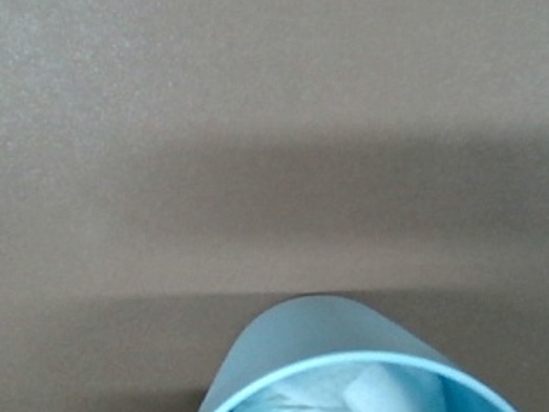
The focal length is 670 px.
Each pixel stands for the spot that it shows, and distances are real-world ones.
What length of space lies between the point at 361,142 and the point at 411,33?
0.03m

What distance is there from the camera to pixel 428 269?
200 millimetres

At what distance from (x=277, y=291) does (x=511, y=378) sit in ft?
0.25

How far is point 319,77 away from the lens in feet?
0.63

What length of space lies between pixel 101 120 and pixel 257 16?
0.171ft

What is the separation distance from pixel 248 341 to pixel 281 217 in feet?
0.13

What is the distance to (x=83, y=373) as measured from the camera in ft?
0.65

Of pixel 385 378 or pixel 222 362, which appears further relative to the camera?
pixel 222 362

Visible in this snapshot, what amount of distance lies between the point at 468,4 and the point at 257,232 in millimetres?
87

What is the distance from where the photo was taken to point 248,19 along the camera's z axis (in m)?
0.19

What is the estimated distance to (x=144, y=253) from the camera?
19.6 centimetres

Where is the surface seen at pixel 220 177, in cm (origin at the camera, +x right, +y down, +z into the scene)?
(-1.6, -0.8, 19.4)

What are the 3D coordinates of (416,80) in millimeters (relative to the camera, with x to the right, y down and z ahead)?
(40, -35, 194)

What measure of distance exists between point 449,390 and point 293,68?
0.316 feet

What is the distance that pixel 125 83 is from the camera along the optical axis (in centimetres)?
19.0

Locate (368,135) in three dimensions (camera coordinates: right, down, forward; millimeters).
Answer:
(26, -20, 195)

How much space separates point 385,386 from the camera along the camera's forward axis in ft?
0.51

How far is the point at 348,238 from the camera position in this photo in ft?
0.65

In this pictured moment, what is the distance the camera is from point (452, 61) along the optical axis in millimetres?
194
